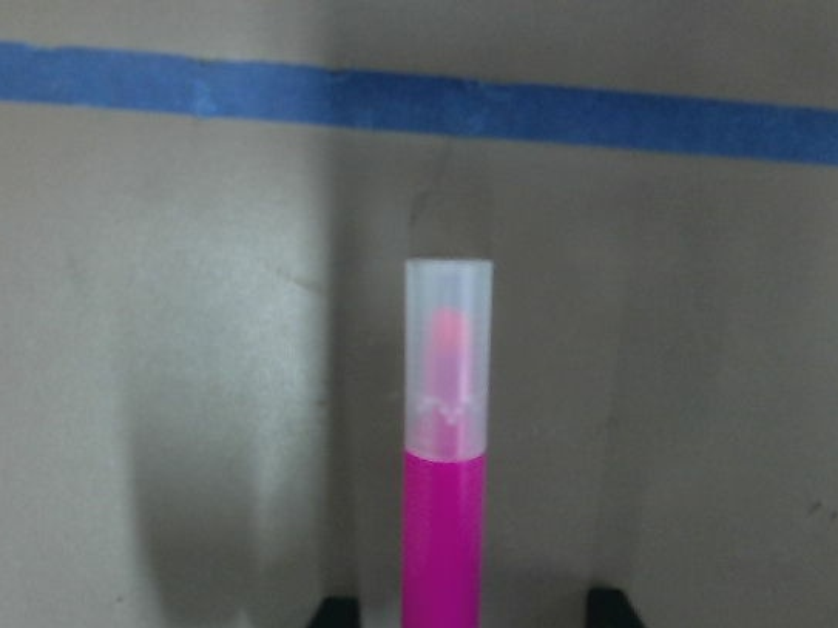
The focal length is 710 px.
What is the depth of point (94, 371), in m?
0.132
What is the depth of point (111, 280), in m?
0.129
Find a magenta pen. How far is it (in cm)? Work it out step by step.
Position in the image: (446, 371)
Edge pixels: (404, 499), (482, 500)
Size in the image = sqrt((482 - 404)**2 + (500 - 499)**2) = 78 px
True size ~ 1.5 cm
Depth = focal length * true size / size in the image = 710 * 1.5 / 78 = 13.7 cm
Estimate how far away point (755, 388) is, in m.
0.140
